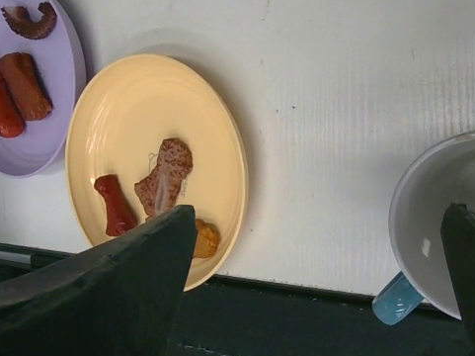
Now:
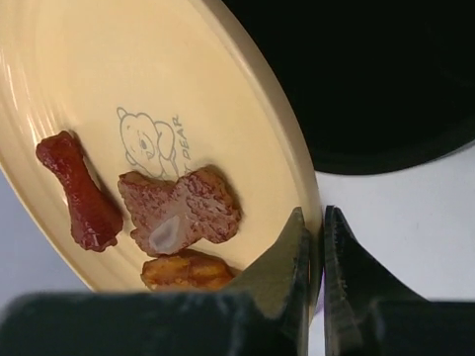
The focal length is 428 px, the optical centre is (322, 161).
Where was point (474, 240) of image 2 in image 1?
[233, 10]
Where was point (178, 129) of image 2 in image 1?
out of view
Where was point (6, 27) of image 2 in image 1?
out of view
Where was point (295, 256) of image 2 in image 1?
on the gripper
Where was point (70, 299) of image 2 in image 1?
on the gripper
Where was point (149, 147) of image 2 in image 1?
out of view
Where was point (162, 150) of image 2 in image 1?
out of view
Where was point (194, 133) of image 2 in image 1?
out of view
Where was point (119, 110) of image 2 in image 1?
out of view
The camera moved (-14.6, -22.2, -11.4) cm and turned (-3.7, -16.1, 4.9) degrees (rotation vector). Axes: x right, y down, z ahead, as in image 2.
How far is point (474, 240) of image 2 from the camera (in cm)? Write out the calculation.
In image 1: (233, 10)
Lens distortion: small
With the camera's turn undone = (233, 10) rotated by (3.7, 16.1, -4.9) degrees = (340, -15)
Parallax in y = -15 - 240 = -255 px
Pixels from centre = -15 - 161 = -176 px
Depth = (focal length * move down - pixels from centre * move ahead) / parallax = (428 * (-22.2) - (-176) * (-11.4)) / (-255) = (-9501.6 - 2006.4) / (-255) = -11508 / (-255) = 45.1 cm
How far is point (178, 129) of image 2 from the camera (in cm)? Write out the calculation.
In image 1: out of view, so can't triangulate
Estimated depth ≈ 16.9 cm
